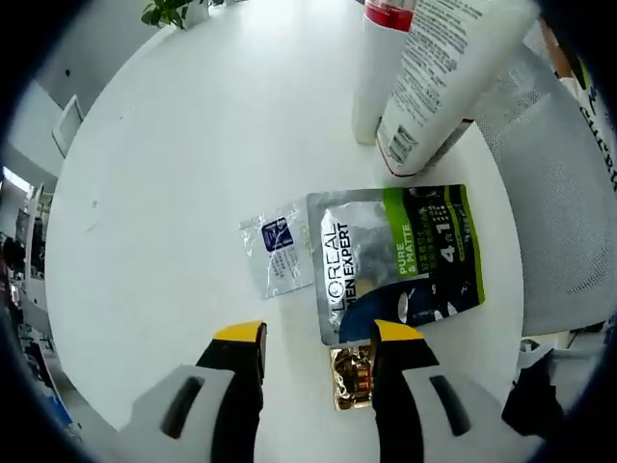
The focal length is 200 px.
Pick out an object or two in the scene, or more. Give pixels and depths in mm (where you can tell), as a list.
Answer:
- silver-and-green pouch (395,260): 147 mm
- white tube (453,68)
- white desk (164,145): 192 mm

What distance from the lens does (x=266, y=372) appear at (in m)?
0.13

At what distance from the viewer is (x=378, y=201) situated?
0.16m

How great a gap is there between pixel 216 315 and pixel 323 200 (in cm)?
13.1

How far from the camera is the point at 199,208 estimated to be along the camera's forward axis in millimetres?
168

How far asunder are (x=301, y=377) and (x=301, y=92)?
0.28 metres

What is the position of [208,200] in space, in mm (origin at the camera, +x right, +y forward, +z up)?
(-97, 169, 29)

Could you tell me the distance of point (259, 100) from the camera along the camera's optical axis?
19.6cm

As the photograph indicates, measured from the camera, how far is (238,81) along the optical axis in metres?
0.21

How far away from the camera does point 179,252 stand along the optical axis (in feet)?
0.52

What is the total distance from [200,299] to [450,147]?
0.24 m

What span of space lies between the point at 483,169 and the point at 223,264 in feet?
0.95

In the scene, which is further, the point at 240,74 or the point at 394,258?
the point at 240,74

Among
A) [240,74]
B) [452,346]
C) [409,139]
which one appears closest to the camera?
[409,139]

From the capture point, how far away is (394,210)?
0.15m

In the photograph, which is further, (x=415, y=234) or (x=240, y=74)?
(x=240, y=74)

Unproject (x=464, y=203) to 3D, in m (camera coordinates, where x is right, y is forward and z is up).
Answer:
(0.147, 0.158, 0.027)

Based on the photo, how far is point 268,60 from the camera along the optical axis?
0.22 meters
